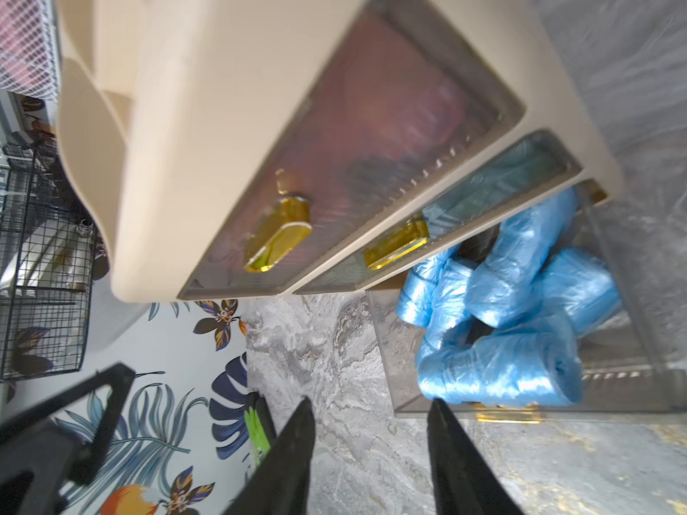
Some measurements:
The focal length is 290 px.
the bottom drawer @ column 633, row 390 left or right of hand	right
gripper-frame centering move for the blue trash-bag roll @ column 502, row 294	right by 8.4cm; down by 2.1cm
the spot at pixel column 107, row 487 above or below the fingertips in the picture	below
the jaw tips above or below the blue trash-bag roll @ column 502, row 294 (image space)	below
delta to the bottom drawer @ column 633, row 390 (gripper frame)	right by 17.2cm; down by 7.5cm; forward by 7.2cm
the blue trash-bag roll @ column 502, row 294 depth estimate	19.2cm
